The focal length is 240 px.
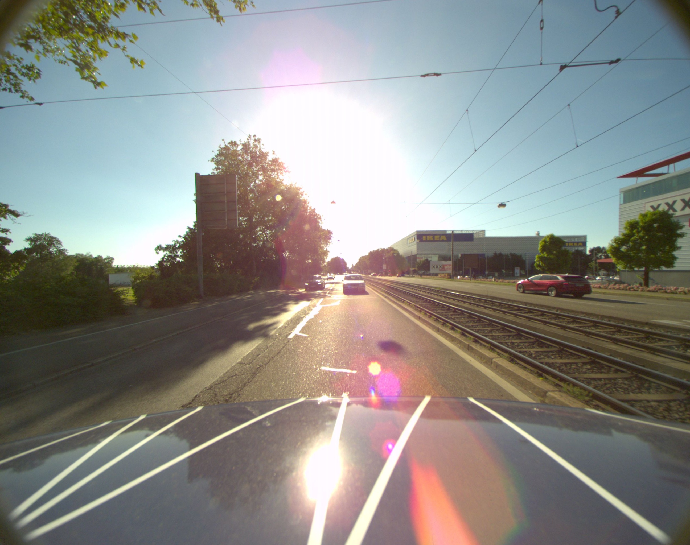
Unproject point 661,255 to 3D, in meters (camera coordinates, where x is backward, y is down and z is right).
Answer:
(-20.56, -1.67, 26.74)

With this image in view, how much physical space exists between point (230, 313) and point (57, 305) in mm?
4961

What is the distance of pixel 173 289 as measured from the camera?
41.4 ft

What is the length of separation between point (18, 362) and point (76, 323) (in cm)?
358

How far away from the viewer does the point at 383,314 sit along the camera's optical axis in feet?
30.5

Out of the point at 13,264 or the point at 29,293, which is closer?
the point at 29,293

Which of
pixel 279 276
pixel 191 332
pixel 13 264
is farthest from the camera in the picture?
pixel 279 276

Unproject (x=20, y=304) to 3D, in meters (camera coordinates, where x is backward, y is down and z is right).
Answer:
(-6.98, 0.84, -9.40)

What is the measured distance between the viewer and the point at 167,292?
11931 mm

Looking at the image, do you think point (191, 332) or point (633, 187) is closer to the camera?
point (191, 332)

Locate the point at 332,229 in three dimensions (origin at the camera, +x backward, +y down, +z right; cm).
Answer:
(-6522, -1226, -379)

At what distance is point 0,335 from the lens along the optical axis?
627 cm

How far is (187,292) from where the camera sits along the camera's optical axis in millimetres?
13237

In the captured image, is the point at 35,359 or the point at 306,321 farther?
the point at 306,321

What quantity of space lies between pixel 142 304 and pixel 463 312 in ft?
50.9

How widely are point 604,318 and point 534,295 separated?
9.54 m

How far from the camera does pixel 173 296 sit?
1229cm

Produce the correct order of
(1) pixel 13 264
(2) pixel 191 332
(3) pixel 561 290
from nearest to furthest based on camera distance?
1. (2) pixel 191 332
2. (1) pixel 13 264
3. (3) pixel 561 290

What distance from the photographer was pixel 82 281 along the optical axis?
8.90 meters

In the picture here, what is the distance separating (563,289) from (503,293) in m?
4.19

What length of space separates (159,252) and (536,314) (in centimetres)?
2688

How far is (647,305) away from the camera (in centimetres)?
1275

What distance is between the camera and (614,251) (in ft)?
73.9
